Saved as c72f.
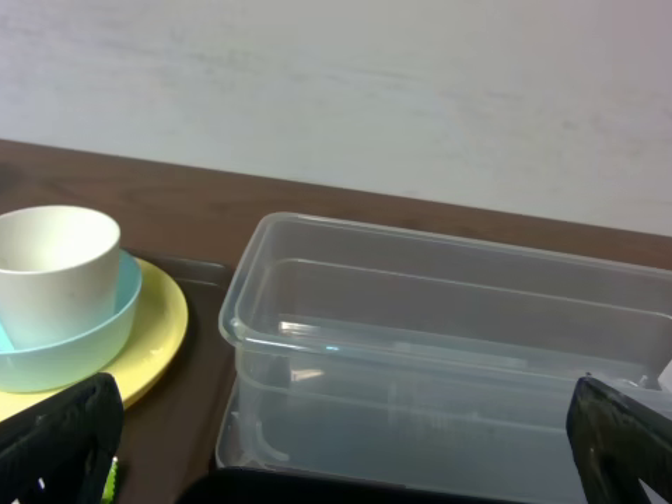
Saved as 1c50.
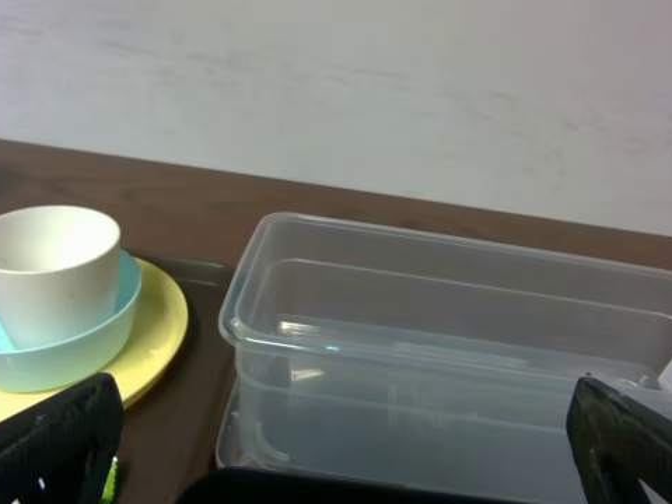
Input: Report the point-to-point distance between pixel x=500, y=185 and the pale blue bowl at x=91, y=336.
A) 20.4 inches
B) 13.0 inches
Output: A) 20.4 inches
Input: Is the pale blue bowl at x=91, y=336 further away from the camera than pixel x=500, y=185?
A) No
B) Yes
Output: A) No
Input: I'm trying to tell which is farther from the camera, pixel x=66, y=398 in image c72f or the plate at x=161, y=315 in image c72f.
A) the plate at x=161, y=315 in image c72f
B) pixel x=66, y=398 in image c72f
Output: A) the plate at x=161, y=315 in image c72f
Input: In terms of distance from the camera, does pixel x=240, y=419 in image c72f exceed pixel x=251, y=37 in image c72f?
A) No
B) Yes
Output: A) No
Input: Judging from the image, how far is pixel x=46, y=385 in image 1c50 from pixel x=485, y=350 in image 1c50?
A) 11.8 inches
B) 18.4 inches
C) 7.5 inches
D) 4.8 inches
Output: A) 11.8 inches
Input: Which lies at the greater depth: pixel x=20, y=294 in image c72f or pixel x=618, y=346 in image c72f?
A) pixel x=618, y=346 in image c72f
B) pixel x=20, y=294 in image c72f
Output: A) pixel x=618, y=346 in image c72f
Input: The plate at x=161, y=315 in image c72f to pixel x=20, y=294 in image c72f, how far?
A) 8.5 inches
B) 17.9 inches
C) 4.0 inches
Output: C) 4.0 inches
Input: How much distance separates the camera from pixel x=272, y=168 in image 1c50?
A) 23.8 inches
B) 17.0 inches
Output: A) 23.8 inches
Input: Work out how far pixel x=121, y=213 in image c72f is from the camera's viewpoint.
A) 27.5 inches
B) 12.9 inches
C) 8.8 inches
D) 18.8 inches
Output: D) 18.8 inches
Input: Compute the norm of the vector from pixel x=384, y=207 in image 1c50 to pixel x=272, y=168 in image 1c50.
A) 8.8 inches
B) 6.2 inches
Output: B) 6.2 inches
